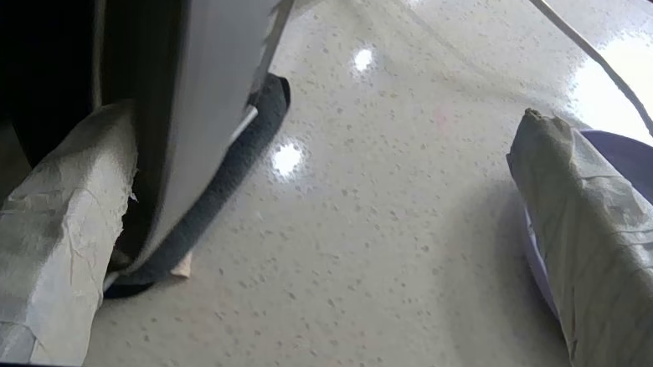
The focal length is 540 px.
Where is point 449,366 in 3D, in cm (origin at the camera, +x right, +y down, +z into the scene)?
(6.5, 9.9, 30.7)

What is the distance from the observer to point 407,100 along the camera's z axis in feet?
1.319

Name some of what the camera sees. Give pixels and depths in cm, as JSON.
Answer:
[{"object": "countertop", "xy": [373, 242], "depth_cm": 33.5}]

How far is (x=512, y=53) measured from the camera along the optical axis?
1.543 ft

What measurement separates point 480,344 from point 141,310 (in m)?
0.189

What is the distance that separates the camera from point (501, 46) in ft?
1.540

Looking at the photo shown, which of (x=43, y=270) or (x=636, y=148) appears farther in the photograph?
(x=636, y=148)

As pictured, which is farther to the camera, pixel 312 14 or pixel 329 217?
pixel 312 14

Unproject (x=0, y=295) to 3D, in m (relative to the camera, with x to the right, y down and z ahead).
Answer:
(-0.045, 0.016, 0.071)

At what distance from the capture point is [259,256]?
0.305m

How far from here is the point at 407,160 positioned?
0.375 metres

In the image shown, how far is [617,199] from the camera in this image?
3.94 inches

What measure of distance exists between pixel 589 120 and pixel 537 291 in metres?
0.178

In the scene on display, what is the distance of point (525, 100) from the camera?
443 mm

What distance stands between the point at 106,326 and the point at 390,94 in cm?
24.9

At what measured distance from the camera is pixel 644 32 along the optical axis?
1.857 feet

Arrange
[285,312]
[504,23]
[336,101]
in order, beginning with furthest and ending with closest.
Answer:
[504,23] → [336,101] → [285,312]

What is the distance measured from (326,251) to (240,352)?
7.8 cm
